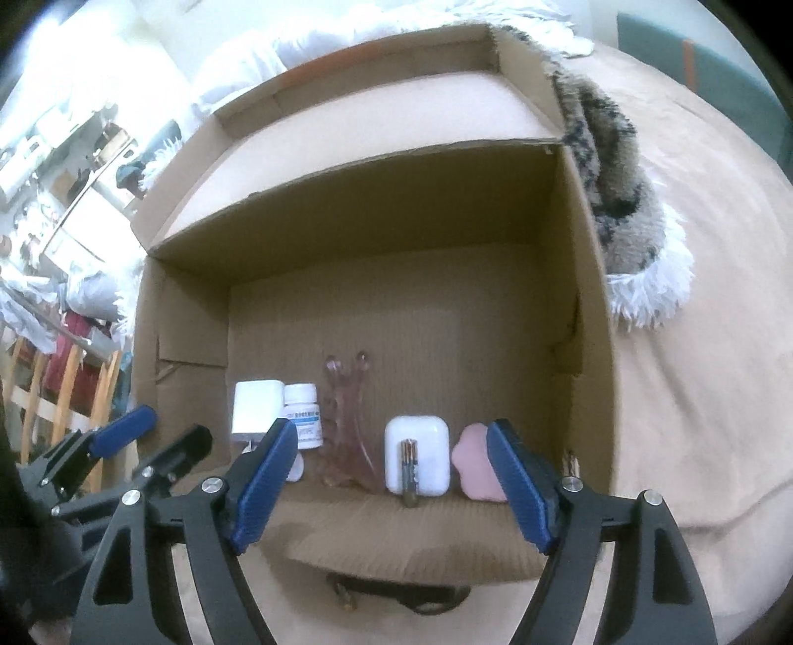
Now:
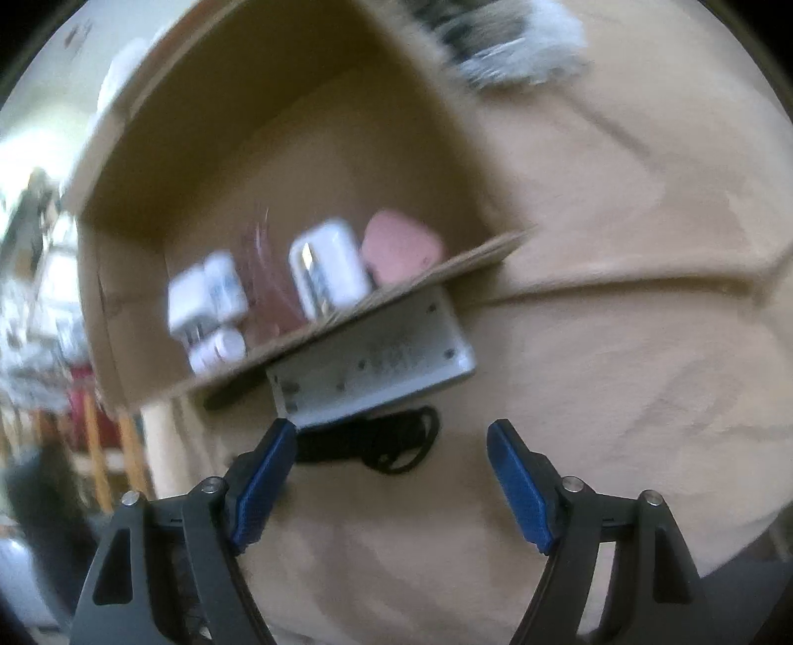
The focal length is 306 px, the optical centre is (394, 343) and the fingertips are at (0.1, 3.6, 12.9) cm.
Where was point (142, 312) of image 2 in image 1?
[194, 380]
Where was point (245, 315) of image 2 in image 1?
[316, 447]
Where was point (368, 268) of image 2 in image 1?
[455, 471]
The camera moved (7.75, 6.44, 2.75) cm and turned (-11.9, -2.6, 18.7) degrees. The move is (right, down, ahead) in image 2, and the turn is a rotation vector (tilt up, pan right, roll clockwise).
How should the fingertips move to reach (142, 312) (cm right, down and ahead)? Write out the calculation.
Same point in image 1: (194, 380)
Lens distortion: too large to triangulate
Depth by eye ≈ 20.3 cm
Right of the camera ≈ -22.4 cm
Down from the camera ≈ -2.8 cm
From the fingertips = (right, down, depth) − fingertips = (-22.4, -2.8, 20.3) − (0.1, 3.6, 12.9) = (-22.5, -6.4, 7.4) cm
Between the fingers? no
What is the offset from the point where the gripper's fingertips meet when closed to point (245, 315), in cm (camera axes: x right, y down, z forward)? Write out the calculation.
Same point in image 1: (316, 447)
Lens distortion: too large to triangulate
Depth by eye ≈ 19.9 cm
Right of the camera ≈ -10.6 cm
Down from the camera ≈ -2.0 cm
From the fingertips = (right, down, depth) − fingertips = (-10.6, -2.0, 19.9) − (0.1, 3.6, 12.9) = (-10.7, -5.6, 7.0) cm
Between the fingers? no
